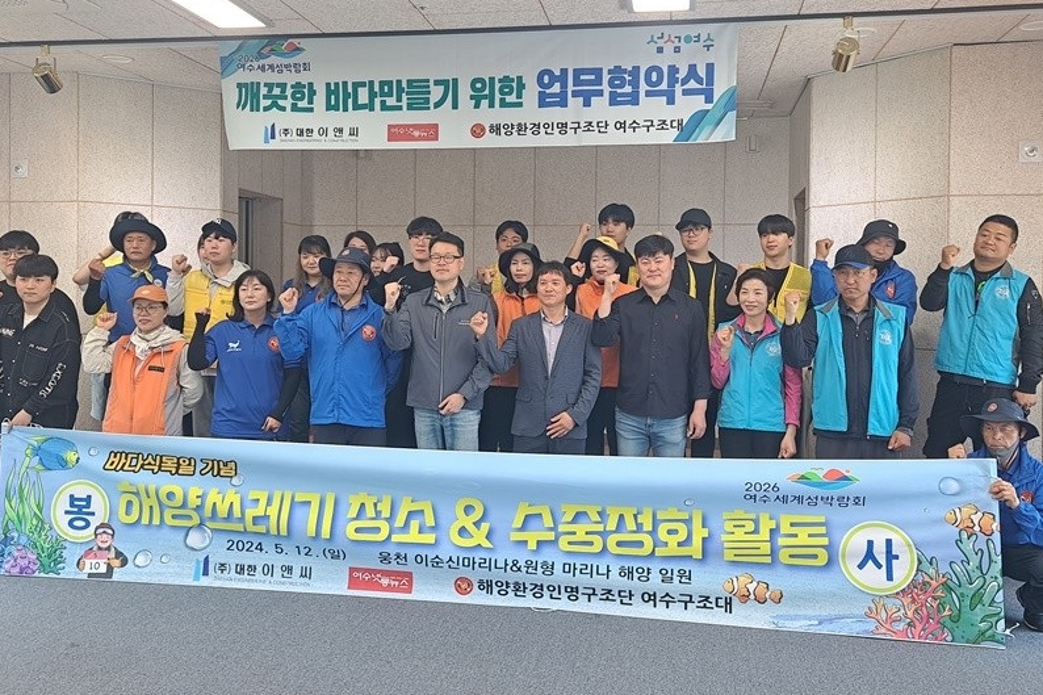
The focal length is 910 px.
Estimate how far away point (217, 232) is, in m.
5.050
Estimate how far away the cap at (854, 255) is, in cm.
423.0
